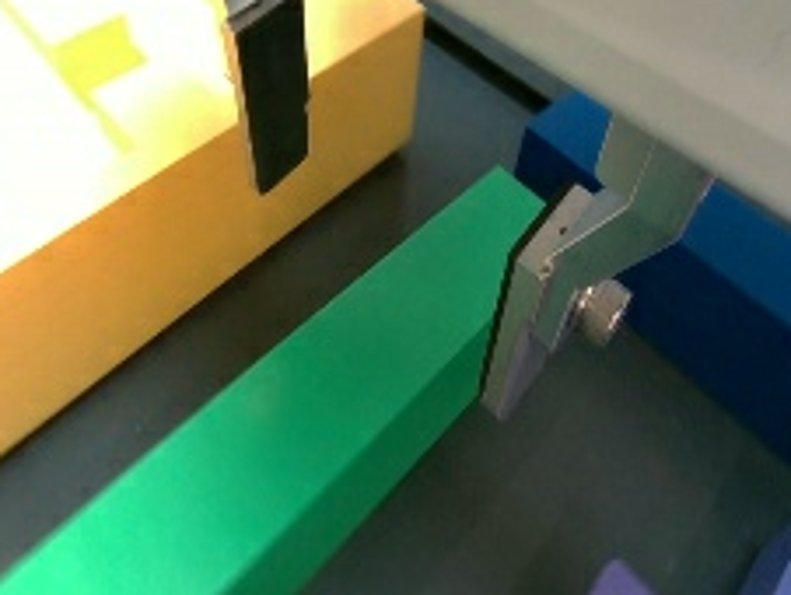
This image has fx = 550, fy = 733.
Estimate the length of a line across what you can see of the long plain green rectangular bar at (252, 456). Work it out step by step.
Physical size ≈ 5.3 cm
Edge pixels: (201, 410), (344, 539)
Apparent size = √((344 - 201)² + (539 - 410)²) = 193 px
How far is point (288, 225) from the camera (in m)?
0.237
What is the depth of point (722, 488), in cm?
19.2
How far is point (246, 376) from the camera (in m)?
0.160
